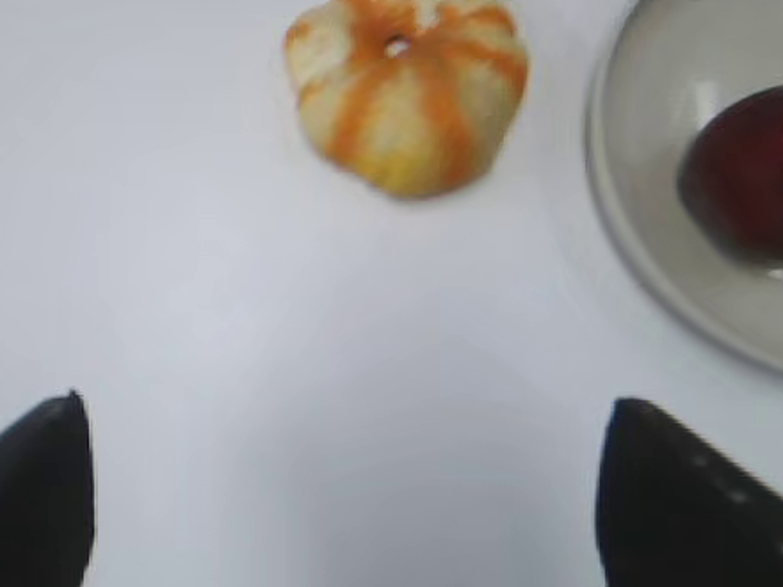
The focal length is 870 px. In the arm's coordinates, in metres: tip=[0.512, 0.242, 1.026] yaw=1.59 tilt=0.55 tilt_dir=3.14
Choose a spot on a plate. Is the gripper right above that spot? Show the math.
Plate: pixel (778, 0)
Where the gripper would land: (323, 411)
Error right in the image ≈ 0.205 m
Error up in the image ≈ 0.185 m
Image right, in the arm's axes = (cos(yaw), sin(yaw)) = (cos(1.59), sin(1.59)) = (-0.019, 1.000)
Image up, in the arm's axes = (-sin(yaw), cos(yaw)) = (-1.000, -0.019)
Move = error right · image right + error up · image up = 0.205 · (-0.019, 1.000) + 0.185 · (-1.000, -0.019) = (-0.189, 0.201) m
Goal = tip + move = (0.512, 0.242) + (-0.189, 0.201) = (0.323, 0.443) m
Distance to move = √((-0.189)² + 0.201²) = 0.276 m
Lined up (within 0.02 m)? 0.276 ≥ 0.02, so no
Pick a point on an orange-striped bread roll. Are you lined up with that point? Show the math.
Orange-striped bread roll: pixel (406, 70)
Where the gripper would land: (323, 411)
Error right in the image ≈ 0.032 m
Error up in the image ≈ 0.135 m
Image right, in the arm's axes = (cos(yaw), sin(yaw)) = (cos(1.59), sin(1.59)) = (-0.019, 1.000)
Image up, in the arm's axes = (-sin(yaw), cos(yaw)) = (-1.000, -0.019)
Move = error right · image right + error up · image up = 0.032 · (-0.019, 1.000) + 0.135 · (-1.000, -0.019) = (-0.136, 0.029) m
Goal = tip + move = (0.512, 0.242) + (-0.136, 0.029) = (0.376, 0.271) m
Distance to move = √((-0.136)² + 0.029²) = 0.139 m
Lined up (within 0.02 m)? 0.139 ≥ 0.02, so no
